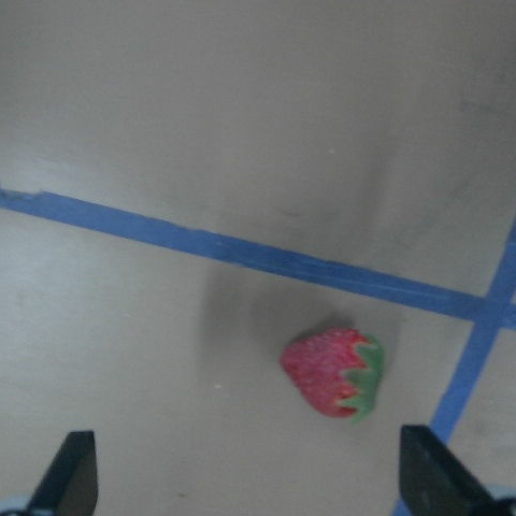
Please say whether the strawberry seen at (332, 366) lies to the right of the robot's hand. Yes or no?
Yes
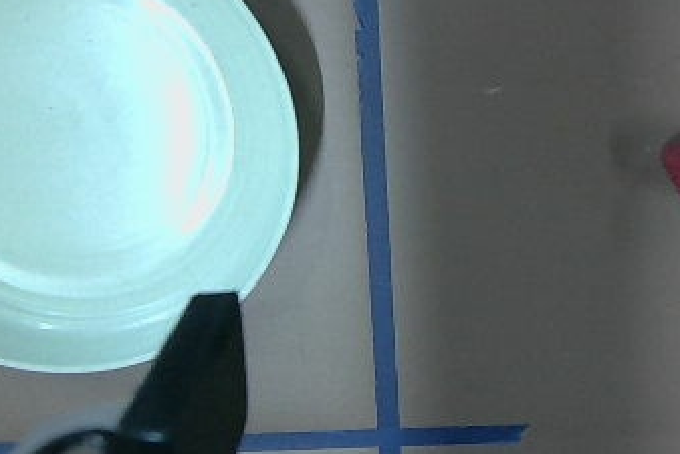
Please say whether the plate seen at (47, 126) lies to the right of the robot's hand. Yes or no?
No
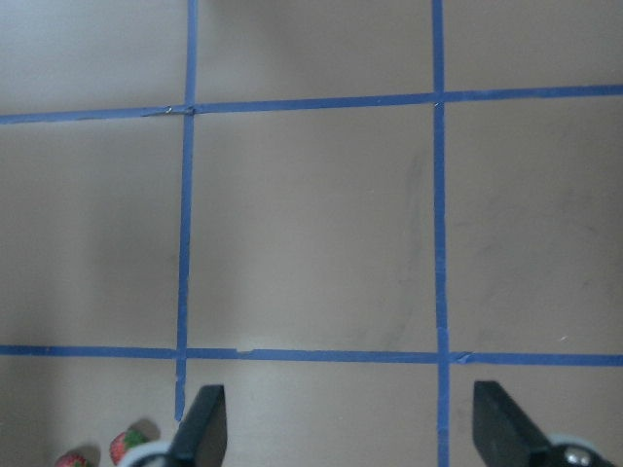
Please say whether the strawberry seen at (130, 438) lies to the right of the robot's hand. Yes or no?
No
